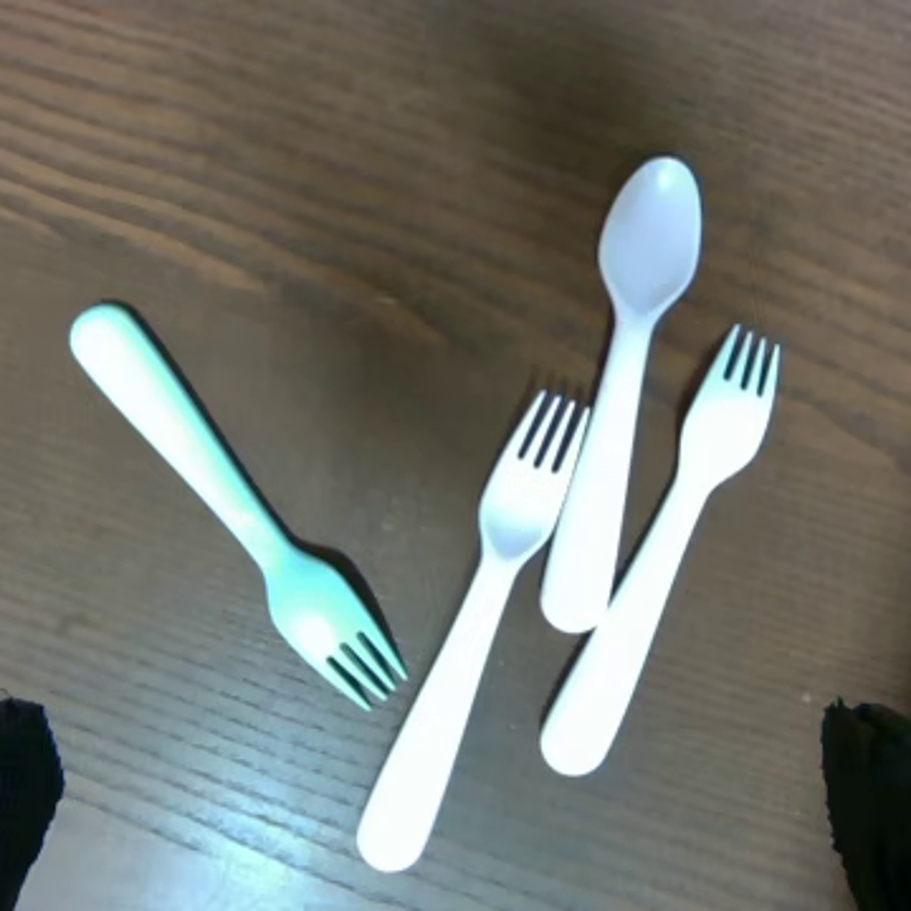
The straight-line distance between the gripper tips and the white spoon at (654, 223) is 22 centimetres.
